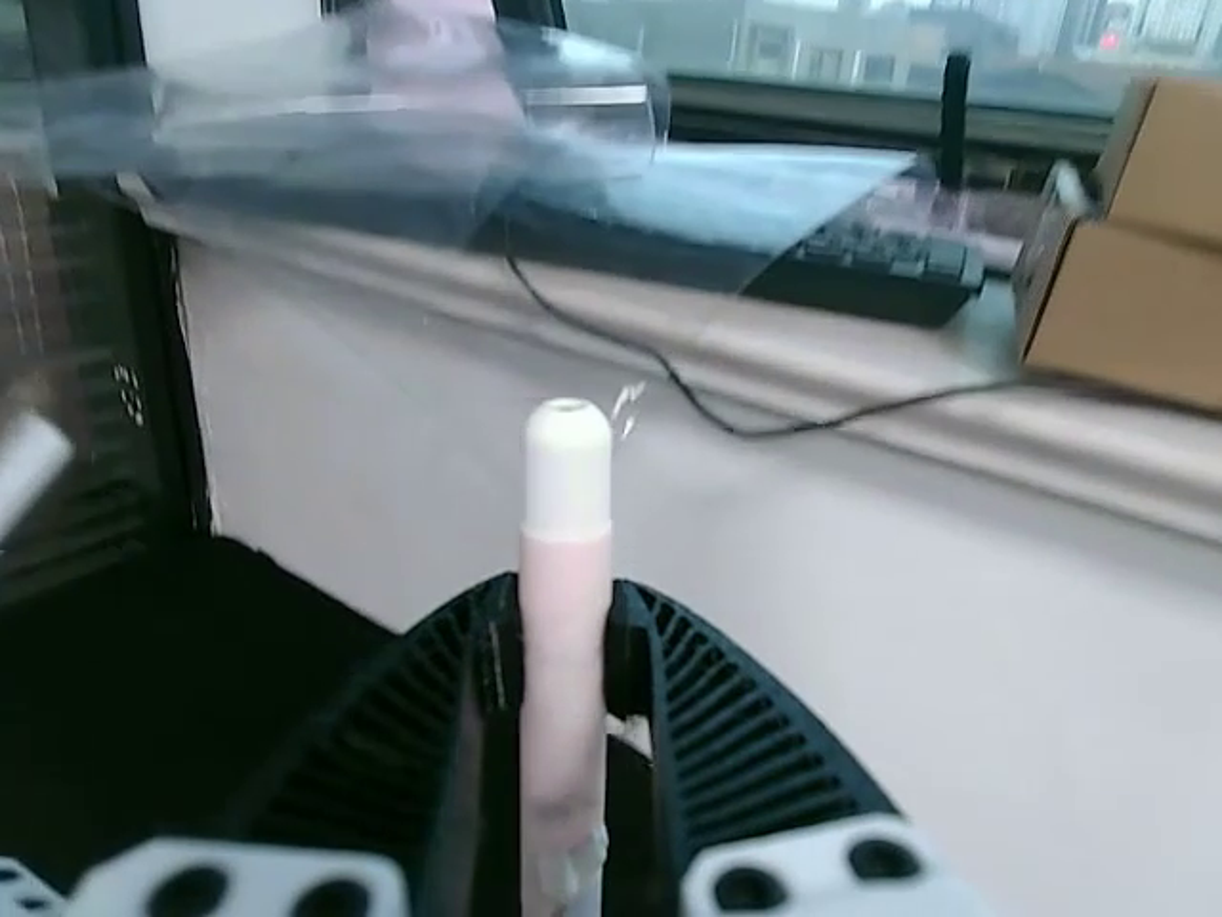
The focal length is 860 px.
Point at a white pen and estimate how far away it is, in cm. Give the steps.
Position in the image: (566, 526)
Edges: (524, 658), (602, 658)
Apparent size = 602 - 524 = 78 px
Real size ~ 1.2 cm
Depth = focal length * real size / apparent size = 860 * 1.2 / 78 = 13.2 cm
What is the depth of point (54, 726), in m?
0.478
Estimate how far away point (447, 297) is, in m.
0.401
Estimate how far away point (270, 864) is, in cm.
7.4
